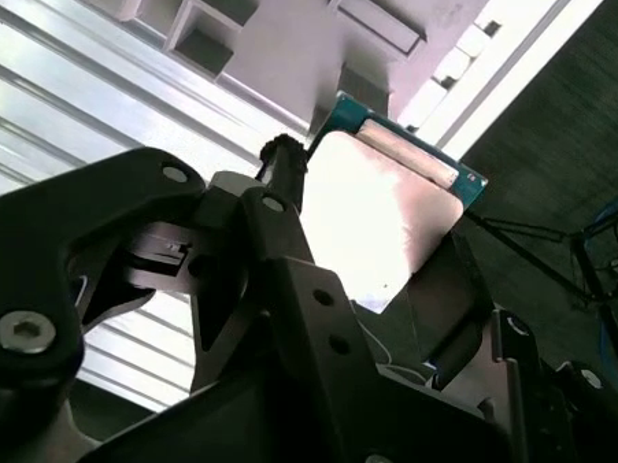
What depth does the camera see the cpu seen at (380, 213) at?
[A] 14.6 centimetres
[B] 110.1 centimetres
[C] 28.7 centimetres
[D] 56.2 centimetres
[A]
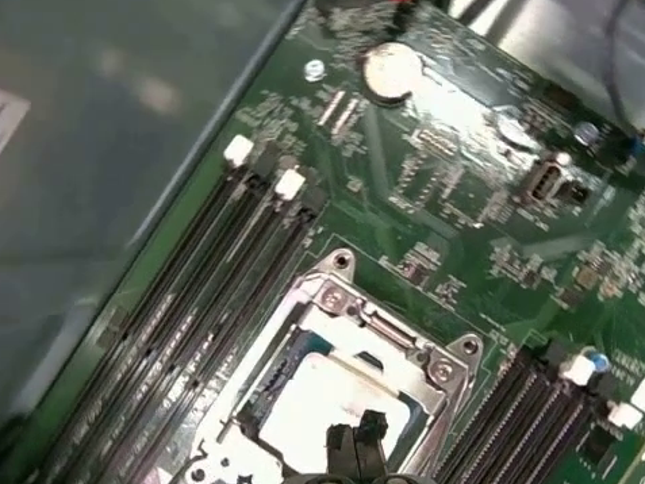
What depth does the camera see the cpu seen at (319, 398) at?
[A] 49.7 centimetres
[B] 19.0 centimetres
[C] 30.7 centimetres
[B]
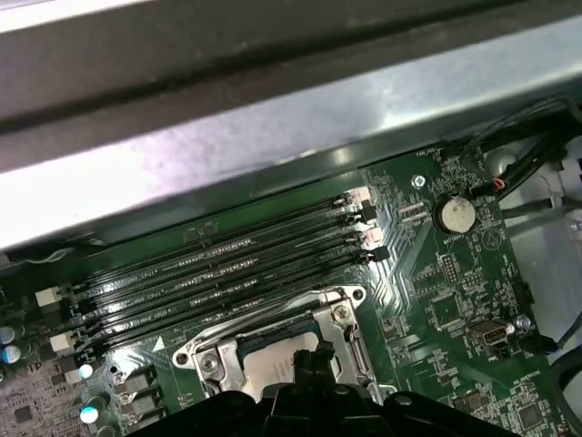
What depth does the camera see the coin battery seen at (455, 216) at?
[A] 8.1 centimetres
[B] 12.6 centimetres
[C] 19.6 centimetres
[C]
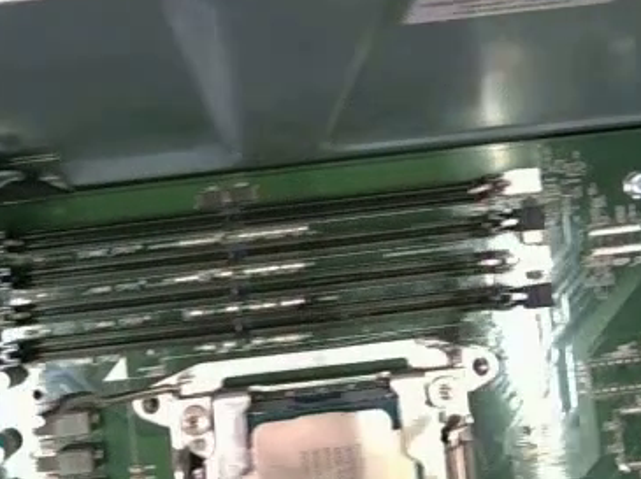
What depth does the camera see the spot at pixel (264, 464) at?
[A] 29.3 centimetres
[B] 19.0 centimetres
[C] 45.2 centimetres
[D] 69.8 centimetres
[B]
